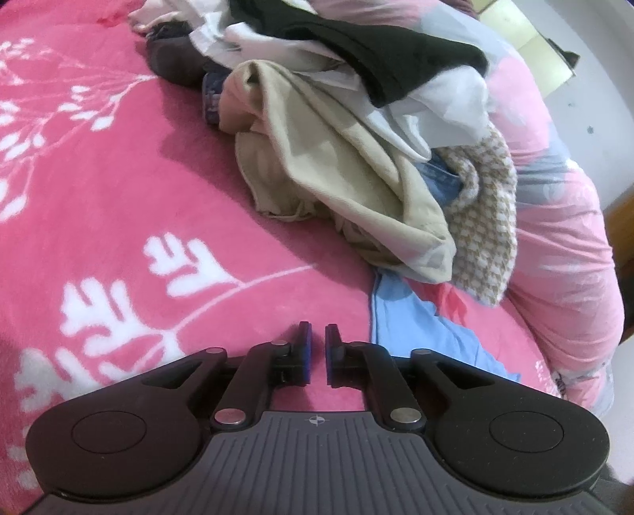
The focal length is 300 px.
Prompt: what depth is the point at 211,192 at
A rough figure will do. Write numbers in words.
Response: eighteen centimetres

Prompt: what depth is the point at 346,90 at
A rough figure will do. Write numbers in words.
Response: fifteen centimetres

Prompt: what depth is the checked knit seen at 487,222 at
A rough figure will do. Write numbers in words.
Response: twenty-five centimetres

Prompt: what depth is the point at 145,92 at
A rough figure will do. Write numbers in words.
Response: eighteen centimetres

Prompt: what depth is the point at 226,94 at
A rough figure will do. Write numbers in words.
Response: sixteen centimetres

Prompt: what depth is the point at 77,223 at
A rough figure will do. Write numbers in words.
Response: ten centimetres

Prompt: Which lies at a shorter distance from the camera: the point at 392,275 or the point at 77,272?
Response: the point at 77,272

Prompt: What distance is there between the point at 77,223 and the checked knit seen at 487,222? A rough figure will do. Write numbers in words.
Response: thirty centimetres

